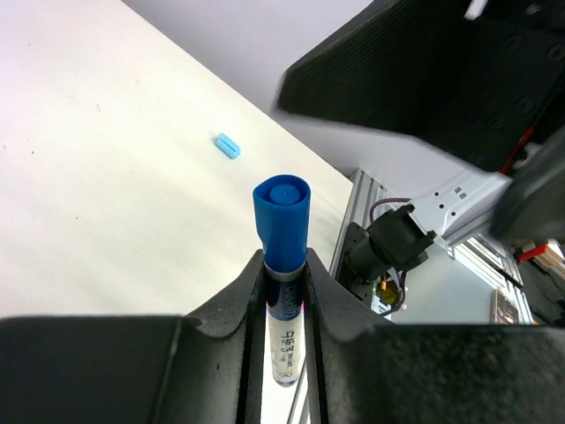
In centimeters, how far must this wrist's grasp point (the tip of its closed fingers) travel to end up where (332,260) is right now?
44.0

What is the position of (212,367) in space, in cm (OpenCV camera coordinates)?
(-1.1, 2.2, 4.9)

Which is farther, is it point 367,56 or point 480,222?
point 480,222

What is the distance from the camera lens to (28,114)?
41.7 centimetres

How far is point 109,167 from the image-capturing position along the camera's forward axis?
437 mm

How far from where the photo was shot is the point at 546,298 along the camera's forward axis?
326.6 centimetres

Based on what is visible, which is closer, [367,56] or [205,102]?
[367,56]

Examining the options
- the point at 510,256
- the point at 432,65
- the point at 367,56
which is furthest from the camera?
the point at 510,256

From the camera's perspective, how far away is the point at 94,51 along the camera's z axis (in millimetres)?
548

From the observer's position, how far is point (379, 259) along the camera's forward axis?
53.3 centimetres

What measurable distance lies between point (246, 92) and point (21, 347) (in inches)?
31.78

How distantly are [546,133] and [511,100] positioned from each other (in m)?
0.020

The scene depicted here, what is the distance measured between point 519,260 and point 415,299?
621 millimetres

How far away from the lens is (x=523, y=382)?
0.101 ft

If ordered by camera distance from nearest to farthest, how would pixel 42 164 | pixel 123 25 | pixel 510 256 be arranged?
pixel 42 164
pixel 123 25
pixel 510 256

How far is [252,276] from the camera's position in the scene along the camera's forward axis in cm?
11.0

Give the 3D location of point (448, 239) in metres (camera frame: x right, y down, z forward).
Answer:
(0.400, 0.066, 0.857)

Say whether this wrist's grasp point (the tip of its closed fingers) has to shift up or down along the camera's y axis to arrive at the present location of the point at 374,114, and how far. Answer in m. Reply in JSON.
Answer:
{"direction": "up", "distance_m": 0.055}

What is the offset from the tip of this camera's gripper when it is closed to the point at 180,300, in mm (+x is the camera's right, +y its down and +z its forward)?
(-119, 80, 239)

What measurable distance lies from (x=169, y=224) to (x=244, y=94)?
0.455 m

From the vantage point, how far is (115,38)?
23.52 inches

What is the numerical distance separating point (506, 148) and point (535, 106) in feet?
0.054

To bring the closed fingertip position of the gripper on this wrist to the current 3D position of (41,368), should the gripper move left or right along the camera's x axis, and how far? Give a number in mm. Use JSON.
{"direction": "left", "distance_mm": 21}

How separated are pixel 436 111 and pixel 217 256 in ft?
1.174

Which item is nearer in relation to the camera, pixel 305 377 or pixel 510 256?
pixel 305 377

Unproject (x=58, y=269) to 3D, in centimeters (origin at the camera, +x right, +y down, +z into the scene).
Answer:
(-22.5, 5.5, 33.6)

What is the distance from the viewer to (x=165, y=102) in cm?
57.4
